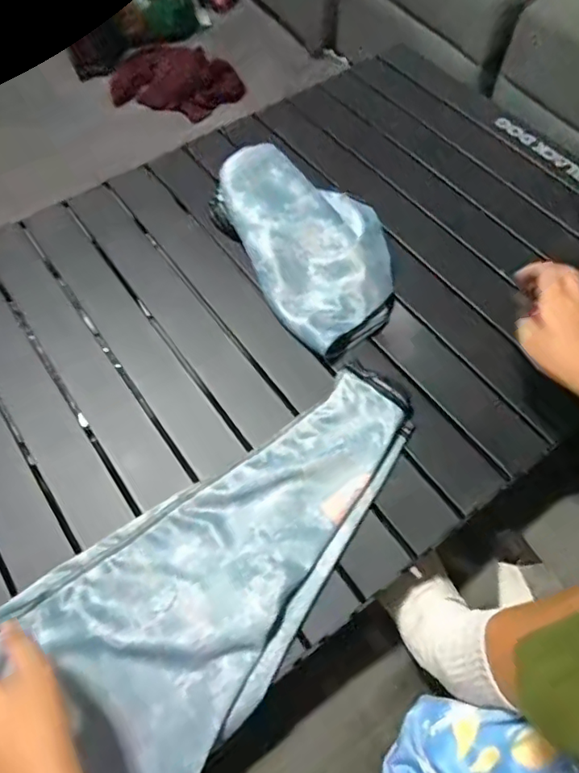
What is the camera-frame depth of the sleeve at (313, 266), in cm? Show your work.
Edges: (243, 147), (370, 337)
True size parallel to the image plane ≈ 26.0 cm
Apparent size = √((370 − 243)² + (337 − 147)²) = 229 px
Focal length ≈ 520 px
Depth = focal length × true size / apparent size = 520 × 26.0 / 229 = 59.0 cm
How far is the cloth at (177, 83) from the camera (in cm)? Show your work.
Edges: (115, 68), (244, 95)
True size parallel to the image plane ≈ 36.5 cm
Apparent size = √((244 − 115)² + (95 − 68)²) = 132 px
Depth = focal length × true size / apparent size = 520 × 36.5 / 132 = 143.8 cm
